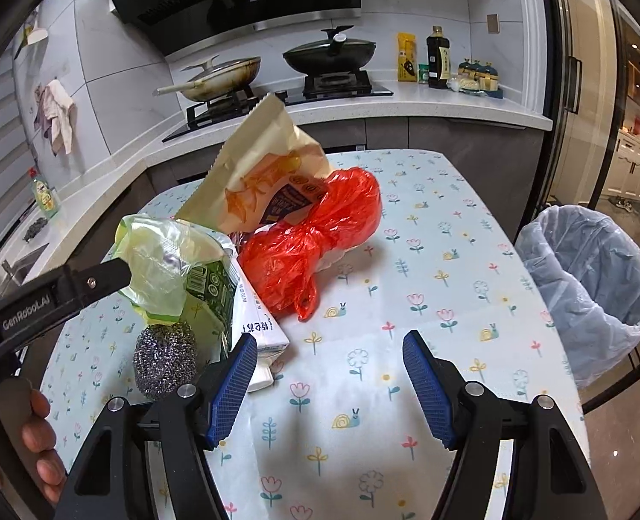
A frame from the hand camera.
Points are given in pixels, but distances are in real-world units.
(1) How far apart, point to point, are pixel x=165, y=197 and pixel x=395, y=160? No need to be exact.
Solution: 51 cm
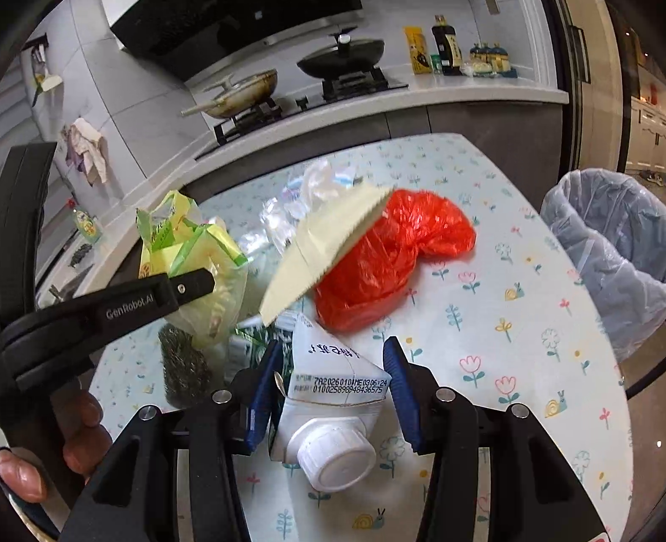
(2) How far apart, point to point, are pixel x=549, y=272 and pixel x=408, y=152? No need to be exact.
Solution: 33 cm
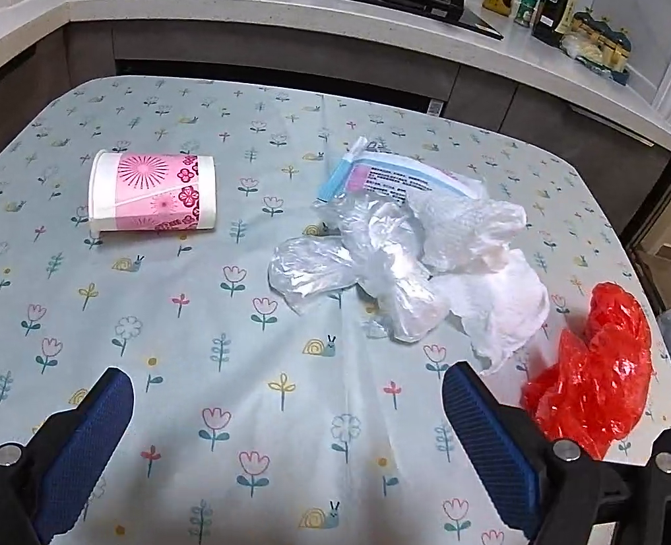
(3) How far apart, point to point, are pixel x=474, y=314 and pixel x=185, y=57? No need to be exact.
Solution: 60 cm
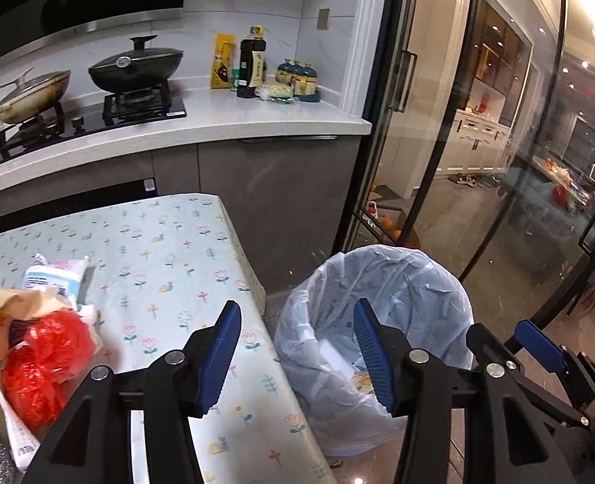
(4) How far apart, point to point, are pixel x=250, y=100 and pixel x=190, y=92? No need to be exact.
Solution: 30 cm
